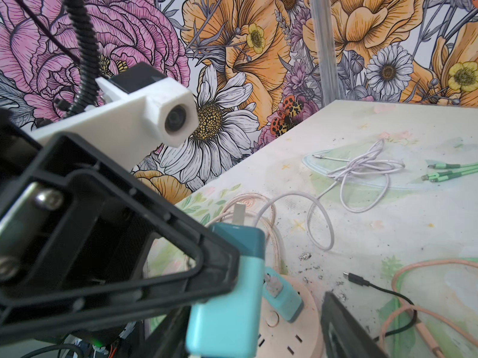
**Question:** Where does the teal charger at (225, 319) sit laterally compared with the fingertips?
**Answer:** 11 millimeters left

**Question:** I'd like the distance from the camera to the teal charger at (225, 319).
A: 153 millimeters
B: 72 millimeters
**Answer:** B

